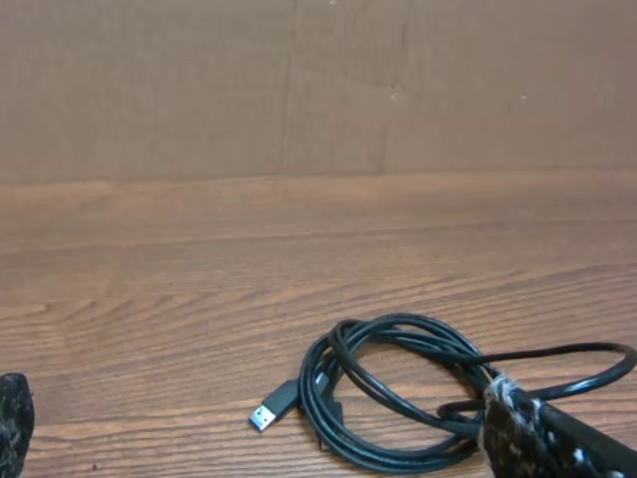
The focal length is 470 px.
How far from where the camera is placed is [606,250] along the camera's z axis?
1.751 feet

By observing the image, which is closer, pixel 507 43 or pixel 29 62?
pixel 29 62

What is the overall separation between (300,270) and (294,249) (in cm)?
3.8

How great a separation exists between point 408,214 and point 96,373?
0.385m

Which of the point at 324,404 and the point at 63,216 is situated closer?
the point at 324,404

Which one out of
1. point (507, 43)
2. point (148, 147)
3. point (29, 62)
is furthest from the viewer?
point (507, 43)

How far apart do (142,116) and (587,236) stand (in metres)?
0.532

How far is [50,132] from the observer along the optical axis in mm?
513

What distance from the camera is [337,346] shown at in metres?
0.298

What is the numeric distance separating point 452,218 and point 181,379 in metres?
0.375

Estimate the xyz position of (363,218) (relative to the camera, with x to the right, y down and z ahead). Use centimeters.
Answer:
(5.0, -2.3, 54.2)

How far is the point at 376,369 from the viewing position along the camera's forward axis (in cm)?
34.2

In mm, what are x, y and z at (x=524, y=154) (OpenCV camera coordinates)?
(303, -126, 730)

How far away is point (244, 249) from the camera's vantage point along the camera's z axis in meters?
0.460

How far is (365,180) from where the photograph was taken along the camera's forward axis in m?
0.640

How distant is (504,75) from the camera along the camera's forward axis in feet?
2.155

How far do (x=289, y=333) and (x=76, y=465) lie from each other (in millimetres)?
169

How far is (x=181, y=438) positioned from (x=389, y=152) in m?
0.491

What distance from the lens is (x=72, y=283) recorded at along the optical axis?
0.381 metres

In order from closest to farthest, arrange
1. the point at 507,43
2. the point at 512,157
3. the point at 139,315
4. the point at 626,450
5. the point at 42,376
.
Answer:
the point at 626,450 < the point at 42,376 < the point at 139,315 < the point at 507,43 < the point at 512,157

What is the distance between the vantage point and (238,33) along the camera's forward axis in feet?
1.734

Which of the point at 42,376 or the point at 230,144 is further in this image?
the point at 230,144

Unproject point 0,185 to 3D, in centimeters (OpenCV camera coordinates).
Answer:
(-38.5, -6.5, 52.3)
